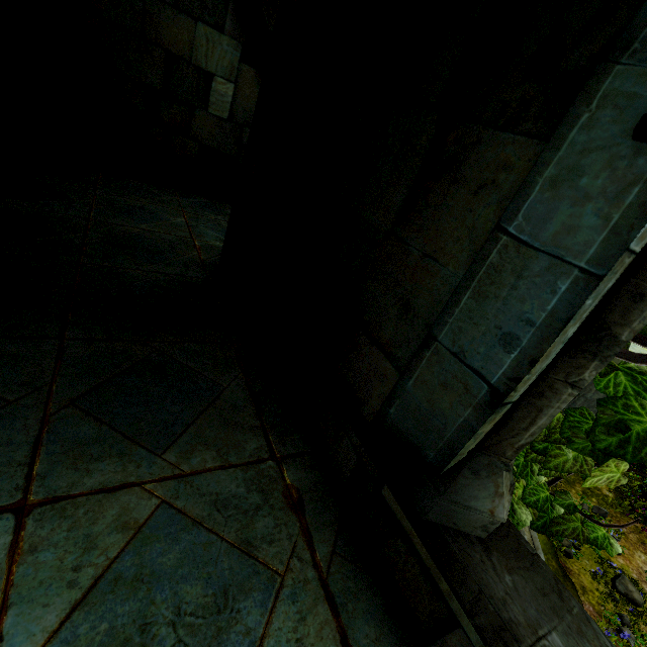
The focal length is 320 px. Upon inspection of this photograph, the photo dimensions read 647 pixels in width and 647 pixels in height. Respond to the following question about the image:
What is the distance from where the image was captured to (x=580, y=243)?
2.52 ft

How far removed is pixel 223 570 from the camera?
3.48 ft

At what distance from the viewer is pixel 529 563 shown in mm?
1061

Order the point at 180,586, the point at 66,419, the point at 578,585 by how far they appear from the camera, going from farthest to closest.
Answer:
the point at 578,585
the point at 66,419
the point at 180,586

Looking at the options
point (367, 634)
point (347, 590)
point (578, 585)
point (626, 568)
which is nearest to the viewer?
point (367, 634)

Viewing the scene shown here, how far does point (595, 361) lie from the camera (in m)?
0.84

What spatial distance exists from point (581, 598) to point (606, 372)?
10.3 meters

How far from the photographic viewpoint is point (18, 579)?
88cm

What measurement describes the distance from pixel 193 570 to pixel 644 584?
13.1 meters

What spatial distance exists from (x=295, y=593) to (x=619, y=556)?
12782mm

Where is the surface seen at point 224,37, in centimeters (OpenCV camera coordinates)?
(-122, -353, 400)

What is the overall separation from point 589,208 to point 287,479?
140 cm

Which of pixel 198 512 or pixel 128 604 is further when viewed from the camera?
pixel 198 512

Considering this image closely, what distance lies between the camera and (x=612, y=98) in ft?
2.41

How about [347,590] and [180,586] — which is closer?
[180,586]

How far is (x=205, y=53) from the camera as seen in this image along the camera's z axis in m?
4.00

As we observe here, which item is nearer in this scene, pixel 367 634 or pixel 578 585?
pixel 367 634

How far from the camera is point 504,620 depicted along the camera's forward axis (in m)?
0.88

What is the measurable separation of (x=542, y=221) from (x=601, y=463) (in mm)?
823

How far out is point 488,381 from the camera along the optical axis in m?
0.93

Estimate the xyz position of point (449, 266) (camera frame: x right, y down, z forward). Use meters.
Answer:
(0.42, -0.19, 1.07)

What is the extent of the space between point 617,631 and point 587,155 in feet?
36.6

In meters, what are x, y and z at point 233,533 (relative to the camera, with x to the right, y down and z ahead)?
(-0.33, 0.75, 1.16)
